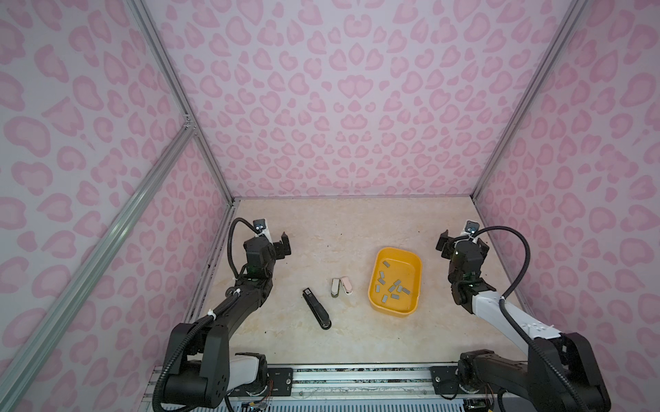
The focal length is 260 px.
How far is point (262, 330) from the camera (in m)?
0.849
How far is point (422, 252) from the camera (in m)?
1.053
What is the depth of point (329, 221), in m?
1.141
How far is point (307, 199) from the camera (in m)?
1.244
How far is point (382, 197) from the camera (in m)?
1.248
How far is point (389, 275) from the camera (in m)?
0.968
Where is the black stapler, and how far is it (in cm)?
(320, 313), 84.8 cm
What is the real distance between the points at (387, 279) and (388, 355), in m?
0.253
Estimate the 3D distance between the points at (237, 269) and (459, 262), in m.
0.580
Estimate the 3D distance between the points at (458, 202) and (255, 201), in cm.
96.7
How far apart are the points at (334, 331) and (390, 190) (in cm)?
70.0
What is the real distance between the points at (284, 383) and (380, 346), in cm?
30.7
